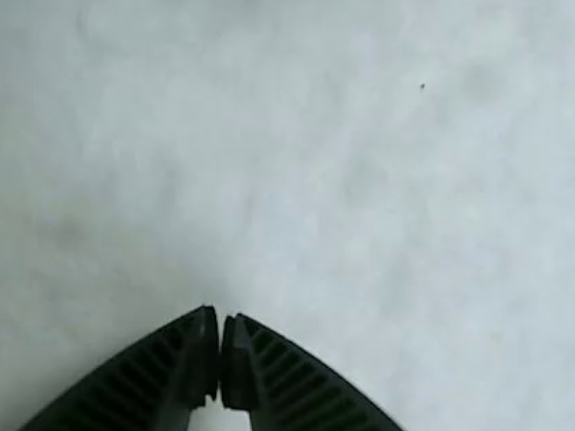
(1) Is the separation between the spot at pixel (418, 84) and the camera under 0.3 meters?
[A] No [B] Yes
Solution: B
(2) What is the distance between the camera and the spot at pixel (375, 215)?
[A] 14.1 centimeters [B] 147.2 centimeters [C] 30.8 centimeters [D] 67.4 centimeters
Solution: A
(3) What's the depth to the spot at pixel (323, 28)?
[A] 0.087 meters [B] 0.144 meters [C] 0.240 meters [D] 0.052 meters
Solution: B
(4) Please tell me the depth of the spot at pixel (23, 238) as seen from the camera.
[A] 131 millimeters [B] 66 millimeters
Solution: A
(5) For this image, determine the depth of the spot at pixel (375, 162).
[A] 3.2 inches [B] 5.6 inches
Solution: B
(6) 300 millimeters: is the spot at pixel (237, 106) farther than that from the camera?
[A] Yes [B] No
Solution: B
